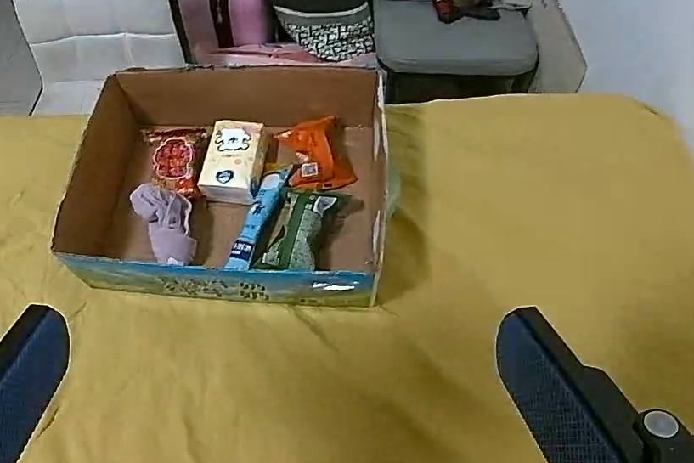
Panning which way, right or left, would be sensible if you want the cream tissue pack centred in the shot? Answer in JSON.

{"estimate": "left"}

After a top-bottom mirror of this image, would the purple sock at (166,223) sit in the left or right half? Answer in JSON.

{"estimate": "left"}

